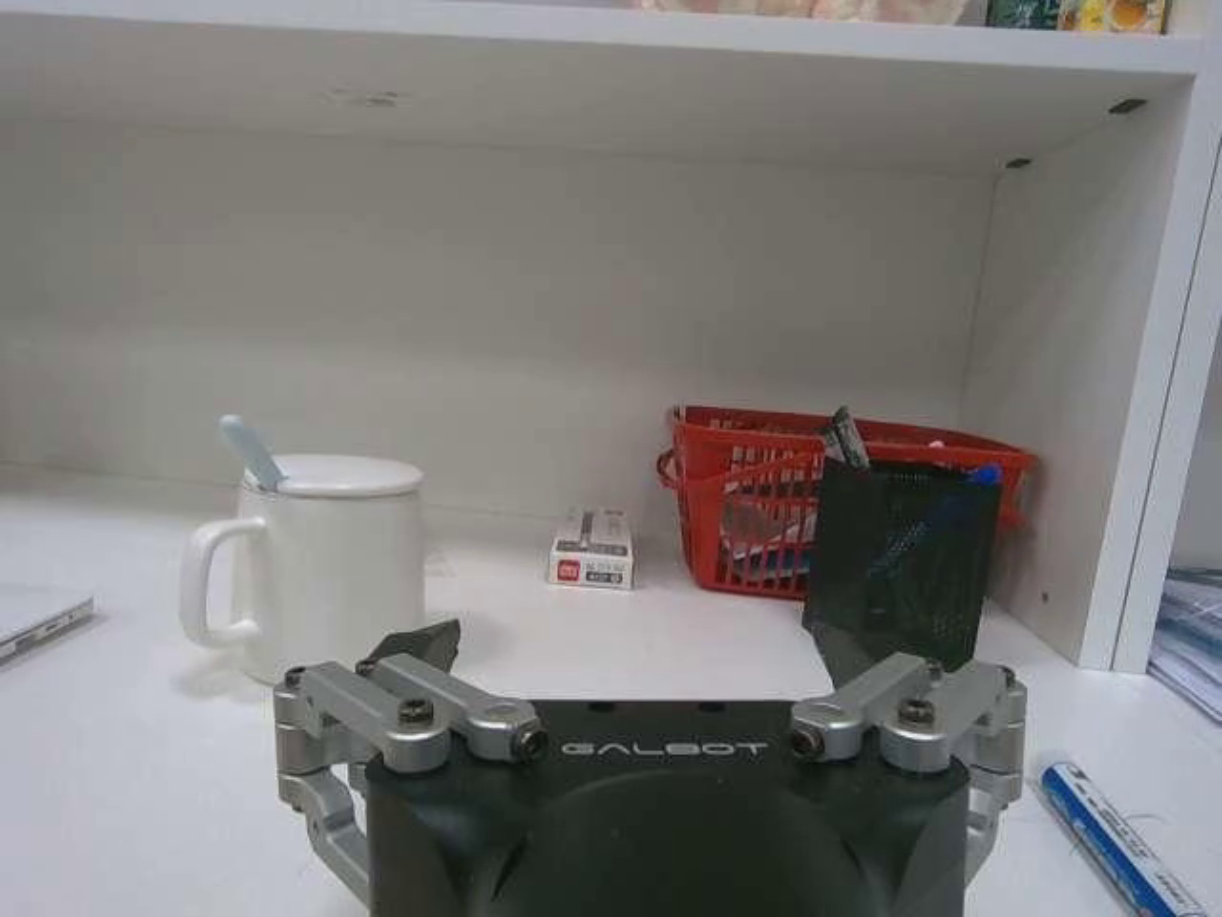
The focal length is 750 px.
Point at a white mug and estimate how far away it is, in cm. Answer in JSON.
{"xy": [327, 558], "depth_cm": 32.8}
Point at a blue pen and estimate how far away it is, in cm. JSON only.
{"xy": [1117, 845], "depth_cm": 25.2}
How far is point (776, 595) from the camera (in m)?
0.52
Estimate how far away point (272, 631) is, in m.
0.33
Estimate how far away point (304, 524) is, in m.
0.32
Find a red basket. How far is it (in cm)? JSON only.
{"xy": [747, 514], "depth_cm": 49.7}
